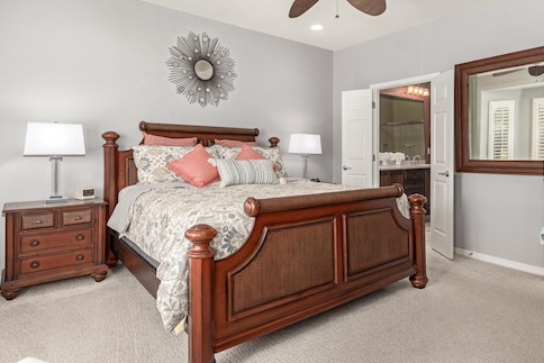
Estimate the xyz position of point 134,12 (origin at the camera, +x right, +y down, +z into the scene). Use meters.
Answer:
(-1.41, -1.74, 3.68)

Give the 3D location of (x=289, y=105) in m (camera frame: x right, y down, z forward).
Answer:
(0.25, -1.08, 4.96)

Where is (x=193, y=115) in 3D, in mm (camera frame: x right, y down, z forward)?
(-892, -766, 4112)

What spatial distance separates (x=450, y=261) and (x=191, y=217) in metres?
2.98

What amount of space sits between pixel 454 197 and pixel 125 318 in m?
3.50

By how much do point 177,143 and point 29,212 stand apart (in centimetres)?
143

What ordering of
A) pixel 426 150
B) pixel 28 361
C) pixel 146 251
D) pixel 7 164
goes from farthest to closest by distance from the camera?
1. pixel 426 150
2. pixel 7 164
3. pixel 146 251
4. pixel 28 361

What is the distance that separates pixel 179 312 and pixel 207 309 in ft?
0.46

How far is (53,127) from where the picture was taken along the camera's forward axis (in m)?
2.97

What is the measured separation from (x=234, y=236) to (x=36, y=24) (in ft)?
9.34

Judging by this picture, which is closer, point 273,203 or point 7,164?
point 273,203

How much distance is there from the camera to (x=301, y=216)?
86.4 inches

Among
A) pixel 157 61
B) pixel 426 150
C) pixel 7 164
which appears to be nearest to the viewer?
pixel 7 164

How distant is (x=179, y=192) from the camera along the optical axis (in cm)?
287

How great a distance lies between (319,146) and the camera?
15.5 ft

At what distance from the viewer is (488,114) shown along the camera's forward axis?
369 cm

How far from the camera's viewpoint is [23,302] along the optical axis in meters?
2.79

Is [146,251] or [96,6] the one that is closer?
[146,251]

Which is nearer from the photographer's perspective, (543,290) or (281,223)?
(281,223)

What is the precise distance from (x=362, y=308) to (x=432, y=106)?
2.67 m

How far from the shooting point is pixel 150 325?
7.93 feet

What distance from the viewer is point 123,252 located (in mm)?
3229

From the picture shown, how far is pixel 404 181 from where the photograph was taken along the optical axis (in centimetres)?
576
